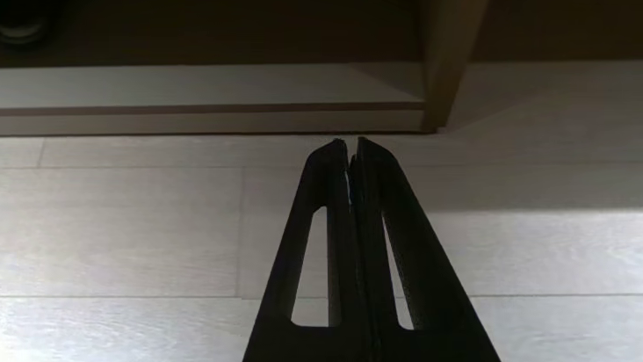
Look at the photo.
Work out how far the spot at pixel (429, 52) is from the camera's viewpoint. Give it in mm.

approx. 764 millimetres

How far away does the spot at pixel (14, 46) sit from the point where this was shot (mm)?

approx. 805 millimetres

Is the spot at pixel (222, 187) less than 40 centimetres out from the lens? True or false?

false

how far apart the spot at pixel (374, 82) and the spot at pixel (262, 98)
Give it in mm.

approx. 157 millimetres

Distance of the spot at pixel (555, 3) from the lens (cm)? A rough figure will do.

approx. 98 centimetres

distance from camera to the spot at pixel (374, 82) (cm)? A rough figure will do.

approx. 80 centimetres

